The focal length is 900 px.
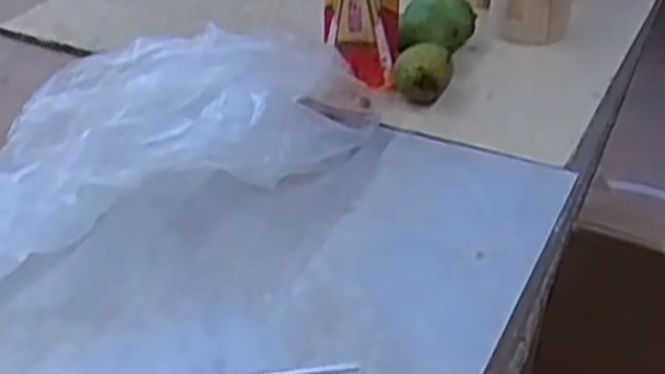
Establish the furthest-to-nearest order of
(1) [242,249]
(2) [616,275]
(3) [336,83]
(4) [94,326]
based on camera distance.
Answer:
(2) [616,275], (3) [336,83], (1) [242,249], (4) [94,326]

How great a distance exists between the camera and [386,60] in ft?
2.624

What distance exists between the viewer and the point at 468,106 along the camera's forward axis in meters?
0.776

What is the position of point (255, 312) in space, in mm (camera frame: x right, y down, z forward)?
(-49, 79, 563)

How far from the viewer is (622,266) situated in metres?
0.824

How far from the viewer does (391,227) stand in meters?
0.634

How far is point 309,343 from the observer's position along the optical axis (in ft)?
1.788

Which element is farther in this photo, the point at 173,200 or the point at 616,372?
the point at 616,372

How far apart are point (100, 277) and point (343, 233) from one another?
0.166m

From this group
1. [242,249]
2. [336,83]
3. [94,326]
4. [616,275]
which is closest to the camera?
[94,326]

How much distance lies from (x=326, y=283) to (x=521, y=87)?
13.33 inches

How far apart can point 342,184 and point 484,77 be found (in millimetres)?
213

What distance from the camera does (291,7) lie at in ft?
3.112

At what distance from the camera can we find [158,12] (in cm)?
97.4

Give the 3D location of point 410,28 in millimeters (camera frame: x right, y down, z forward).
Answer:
(72, -146, 829)

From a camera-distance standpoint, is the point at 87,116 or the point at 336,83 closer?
the point at 87,116

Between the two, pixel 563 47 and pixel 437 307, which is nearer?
pixel 437 307

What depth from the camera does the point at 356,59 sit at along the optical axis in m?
0.786

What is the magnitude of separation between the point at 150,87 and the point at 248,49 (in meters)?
0.080

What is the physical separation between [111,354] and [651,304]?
0.530 metres

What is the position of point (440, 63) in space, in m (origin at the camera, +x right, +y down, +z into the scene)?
(0.093, -0.107, 0.776)

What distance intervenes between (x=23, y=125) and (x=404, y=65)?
325 millimetres

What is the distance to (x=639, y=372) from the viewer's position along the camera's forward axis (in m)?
0.886
